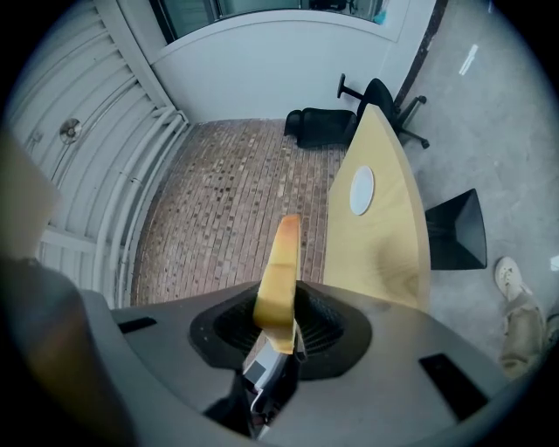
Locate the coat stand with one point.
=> not in the image
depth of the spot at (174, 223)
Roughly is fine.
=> 1.09 m
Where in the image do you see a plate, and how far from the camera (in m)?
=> (362, 189), 0.37 m
